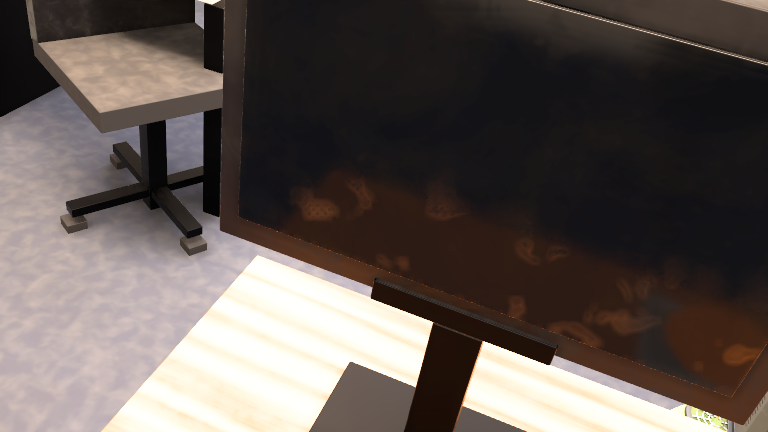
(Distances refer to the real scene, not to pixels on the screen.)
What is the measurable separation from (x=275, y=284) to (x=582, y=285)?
546mm

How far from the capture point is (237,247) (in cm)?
223.8

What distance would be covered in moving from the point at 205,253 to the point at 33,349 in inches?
21.89

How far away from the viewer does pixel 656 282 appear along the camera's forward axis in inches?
22.82

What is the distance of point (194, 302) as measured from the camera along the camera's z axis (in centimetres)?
202.1

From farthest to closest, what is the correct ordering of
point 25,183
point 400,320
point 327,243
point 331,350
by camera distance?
1. point 25,183
2. point 400,320
3. point 331,350
4. point 327,243

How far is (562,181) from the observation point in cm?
56.3

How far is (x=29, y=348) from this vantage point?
1.808 metres

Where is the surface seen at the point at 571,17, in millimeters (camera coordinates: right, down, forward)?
(129, -136, 497)

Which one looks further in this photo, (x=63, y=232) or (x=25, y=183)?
(x=25, y=183)

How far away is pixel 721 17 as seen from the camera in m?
0.469

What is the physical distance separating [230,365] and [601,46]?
2.026 feet

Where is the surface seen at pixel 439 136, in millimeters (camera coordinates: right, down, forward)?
(45, -64, 581)

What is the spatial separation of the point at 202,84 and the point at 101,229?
0.590m

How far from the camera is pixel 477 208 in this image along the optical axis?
0.604 m

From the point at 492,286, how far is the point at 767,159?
0.242 meters

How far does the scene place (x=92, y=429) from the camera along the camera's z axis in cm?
165.1

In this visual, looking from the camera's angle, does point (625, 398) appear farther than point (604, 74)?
Yes

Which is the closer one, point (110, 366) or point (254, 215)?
point (254, 215)

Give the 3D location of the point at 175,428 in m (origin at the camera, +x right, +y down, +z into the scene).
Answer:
(-0.238, 0.243, 0.826)

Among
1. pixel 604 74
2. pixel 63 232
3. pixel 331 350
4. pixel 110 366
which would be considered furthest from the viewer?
pixel 63 232

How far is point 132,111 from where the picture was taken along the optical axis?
1.838m

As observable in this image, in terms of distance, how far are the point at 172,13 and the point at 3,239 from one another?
0.840 m
